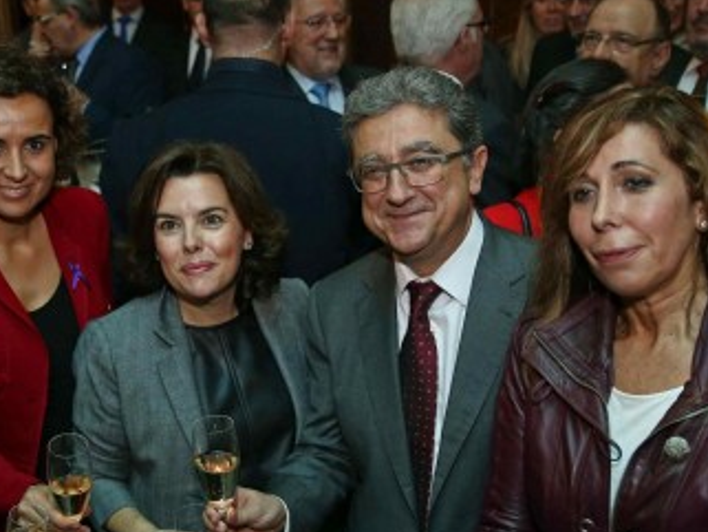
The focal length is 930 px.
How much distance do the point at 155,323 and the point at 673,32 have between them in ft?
16.0

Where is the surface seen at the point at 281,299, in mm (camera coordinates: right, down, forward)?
(-196, 88, 2478)

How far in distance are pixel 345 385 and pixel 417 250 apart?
14.7 inches

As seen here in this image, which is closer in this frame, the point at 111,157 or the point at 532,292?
the point at 532,292

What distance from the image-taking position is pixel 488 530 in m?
2.08

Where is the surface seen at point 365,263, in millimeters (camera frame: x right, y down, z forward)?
(25, -6, 2373)

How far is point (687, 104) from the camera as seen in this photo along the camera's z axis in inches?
76.7

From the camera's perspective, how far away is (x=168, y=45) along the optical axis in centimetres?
750

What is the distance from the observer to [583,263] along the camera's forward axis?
2.09m

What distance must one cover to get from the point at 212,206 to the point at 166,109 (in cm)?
97

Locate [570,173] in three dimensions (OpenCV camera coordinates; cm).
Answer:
(44, -19, 197)

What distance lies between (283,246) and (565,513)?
3.23 feet

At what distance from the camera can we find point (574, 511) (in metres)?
1.91

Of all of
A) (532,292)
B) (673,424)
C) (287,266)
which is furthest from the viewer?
(287,266)

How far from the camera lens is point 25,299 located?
8.14 feet

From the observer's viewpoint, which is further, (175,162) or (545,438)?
(175,162)

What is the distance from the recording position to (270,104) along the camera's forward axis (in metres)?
3.15

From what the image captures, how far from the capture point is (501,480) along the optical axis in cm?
204

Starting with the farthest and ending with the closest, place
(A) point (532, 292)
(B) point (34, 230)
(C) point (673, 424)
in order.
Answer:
(B) point (34, 230) > (A) point (532, 292) > (C) point (673, 424)

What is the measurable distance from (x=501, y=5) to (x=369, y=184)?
23.7 ft

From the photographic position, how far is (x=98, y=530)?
2.24 metres

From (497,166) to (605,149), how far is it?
1480 mm

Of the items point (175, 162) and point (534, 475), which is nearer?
point (534, 475)
